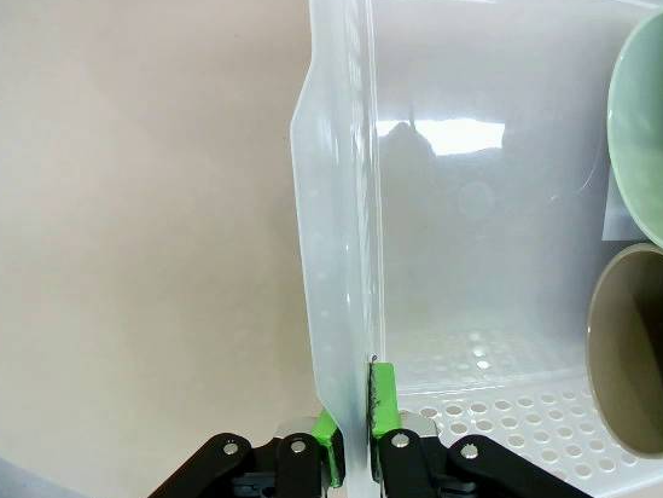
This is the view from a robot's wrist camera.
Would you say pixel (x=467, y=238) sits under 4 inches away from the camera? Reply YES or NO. NO
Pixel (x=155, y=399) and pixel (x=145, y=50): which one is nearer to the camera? pixel (x=145, y=50)
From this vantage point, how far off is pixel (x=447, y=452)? 3.7 inches
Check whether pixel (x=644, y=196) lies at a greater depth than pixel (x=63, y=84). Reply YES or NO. NO
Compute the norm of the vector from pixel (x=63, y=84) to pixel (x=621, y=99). 11.3 inches
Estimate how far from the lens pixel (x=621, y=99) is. 6.3 inches
